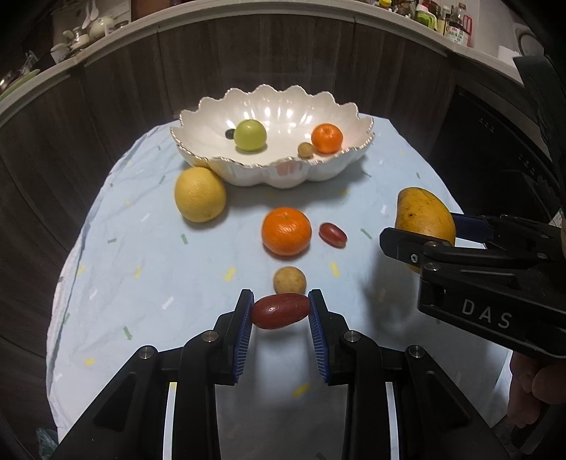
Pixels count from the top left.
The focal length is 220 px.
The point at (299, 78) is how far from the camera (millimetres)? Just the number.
535
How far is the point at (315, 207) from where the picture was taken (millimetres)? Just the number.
244
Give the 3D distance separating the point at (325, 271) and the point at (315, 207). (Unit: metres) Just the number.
0.082
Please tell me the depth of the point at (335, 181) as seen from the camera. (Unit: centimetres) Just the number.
27.3
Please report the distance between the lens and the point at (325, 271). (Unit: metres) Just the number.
0.194
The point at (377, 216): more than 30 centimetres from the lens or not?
nope
